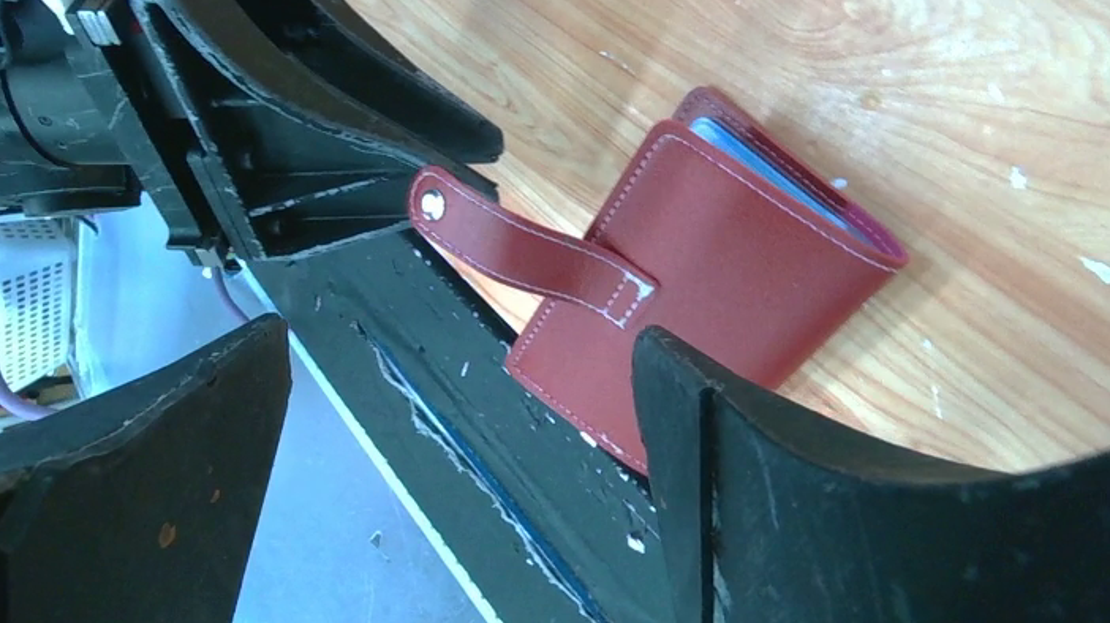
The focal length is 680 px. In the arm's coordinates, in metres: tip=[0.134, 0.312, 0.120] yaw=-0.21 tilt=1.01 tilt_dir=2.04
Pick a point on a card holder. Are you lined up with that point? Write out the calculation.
Card holder: pixel (728, 261)
Going straight down, the gripper lands at: (633, 284)
Offset right in the image ≈ 0.025 m
Offset up in the image ≈ 0.008 m
Image right, in the arm's axes = (cos(yaw), sin(yaw)) = (cos(-0.21), sin(-0.21)) = (0.978, -0.208)
Image up, in the arm's axes = (-sin(yaw), cos(yaw)) = (0.208, 0.978)
Move = offset right · image right + offset up · image up = 0.025 · (0.978, -0.208) + 0.008 · (0.208, 0.978) = (0.026, 0.003) m
New position = tip + move = (0.134, 0.312) + (0.026, 0.003) = (0.160, 0.315) m
Length of the move = √(0.026² + 0.003²) = 0.026 m
Lined up (within 0.02 m)? 0.026 ≥ 0.02, so no
